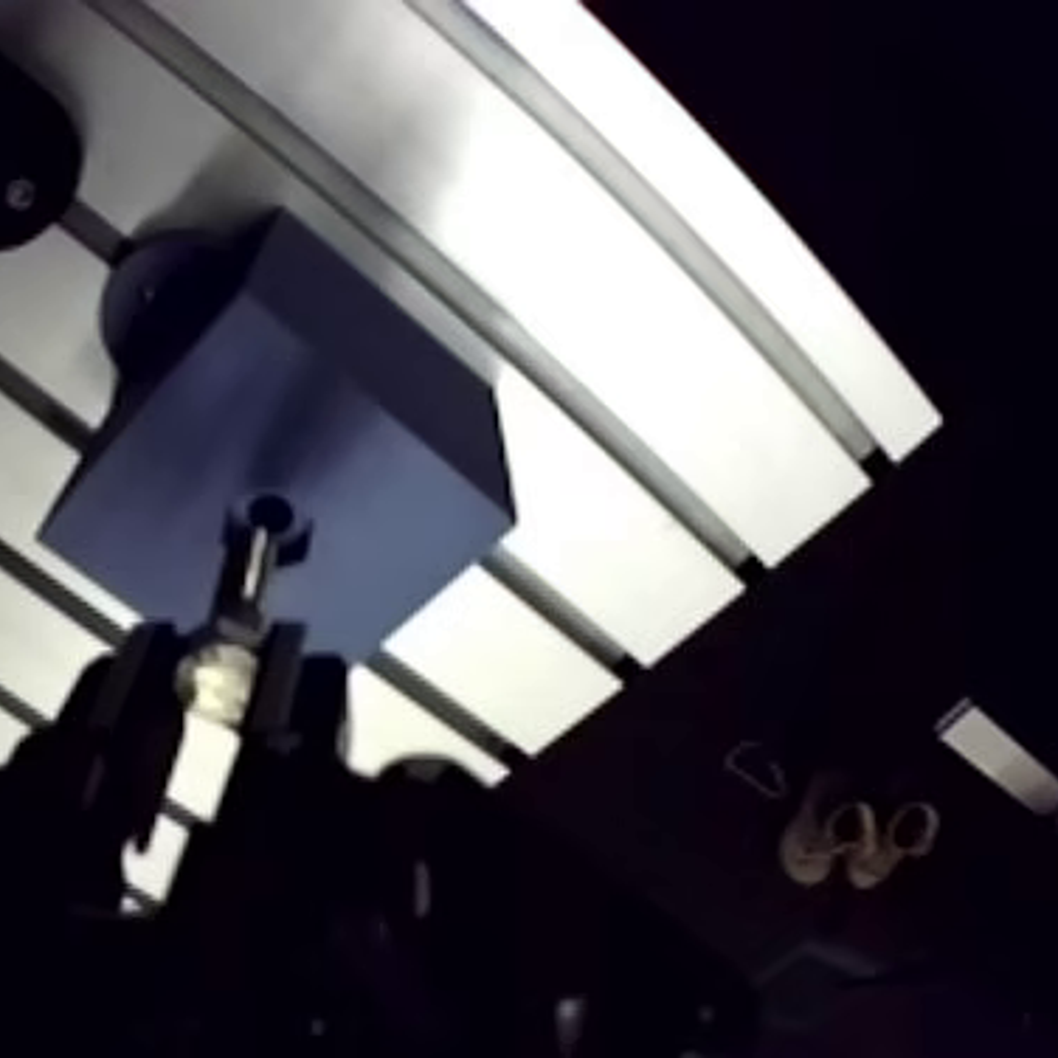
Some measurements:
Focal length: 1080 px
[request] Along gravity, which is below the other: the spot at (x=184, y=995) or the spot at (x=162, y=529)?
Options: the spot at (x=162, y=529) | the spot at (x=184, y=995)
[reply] the spot at (x=162, y=529)
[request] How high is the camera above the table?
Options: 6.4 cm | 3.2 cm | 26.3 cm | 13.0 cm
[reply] 26.3 cm
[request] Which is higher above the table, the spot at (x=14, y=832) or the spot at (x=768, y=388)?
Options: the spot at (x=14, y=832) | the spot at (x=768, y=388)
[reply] the spot at (x=14, y=832)
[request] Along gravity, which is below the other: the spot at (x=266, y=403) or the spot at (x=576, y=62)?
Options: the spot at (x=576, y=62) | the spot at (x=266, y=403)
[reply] the spot at (x=576, y=62)
